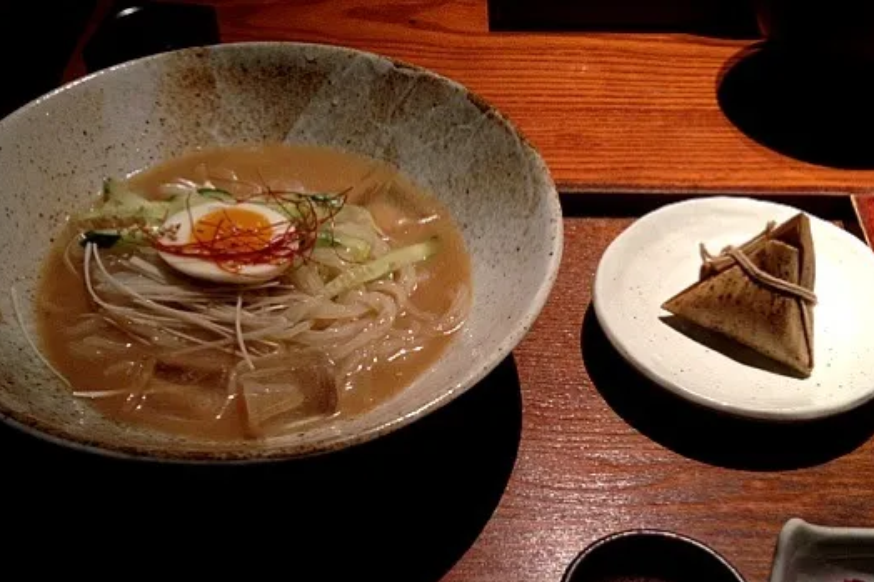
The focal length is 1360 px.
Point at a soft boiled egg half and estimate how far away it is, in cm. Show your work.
Location: (227, 242)
Edge pixels: (157, 239), (291, 247)
Apparent size = √((291 − 157)² + (247 − 239)²) = 134 px
Real size ≈ 5.8 cm
Distance = focal length × real size / apparent size = 1360 × 5.8 / 134 = 58.9 cm
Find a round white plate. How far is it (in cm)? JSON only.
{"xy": [731, 381], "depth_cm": 56.9}
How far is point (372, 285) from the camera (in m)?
0.587
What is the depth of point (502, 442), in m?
0.547
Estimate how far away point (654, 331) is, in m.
0.589
